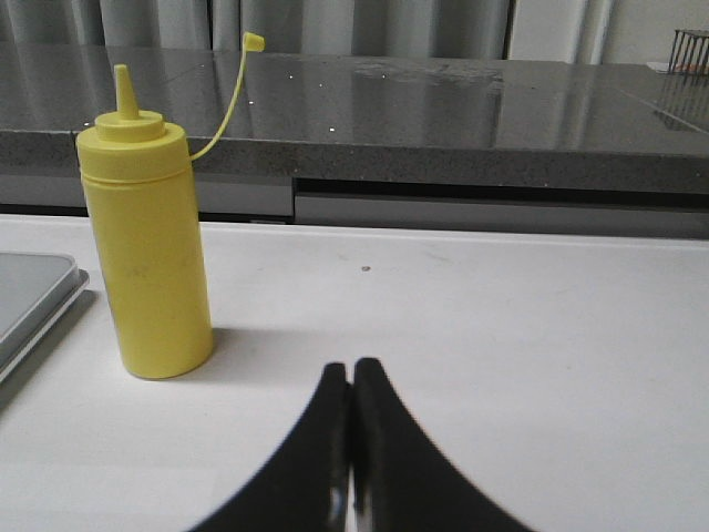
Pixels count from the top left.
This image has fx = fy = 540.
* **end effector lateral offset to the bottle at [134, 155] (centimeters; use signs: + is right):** -12.4
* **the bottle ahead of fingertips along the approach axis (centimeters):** 20.2
